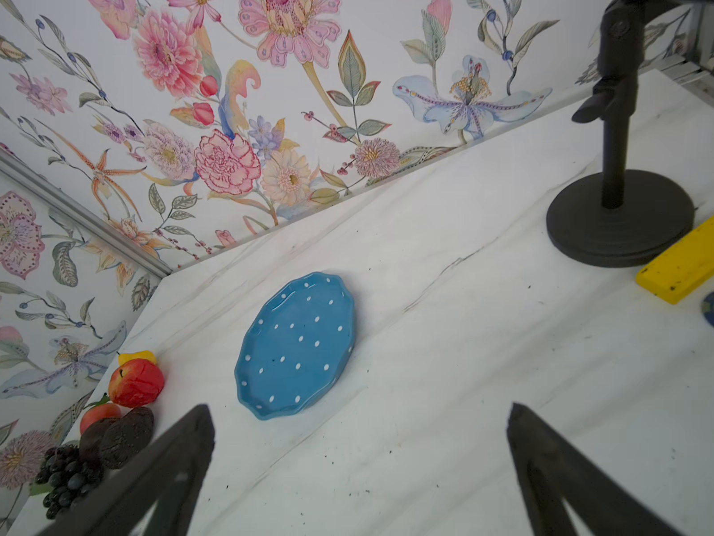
If horizontal pixel positions are counted from the image's right edge, is the yellow block located at (680,272)'s value smaller or larger than the gripper's?
smaller
If I widen the canvas only on the side opposite where the yellow block located at (680,272) lies relative to the gripper, do I extend the right or left edge?
left
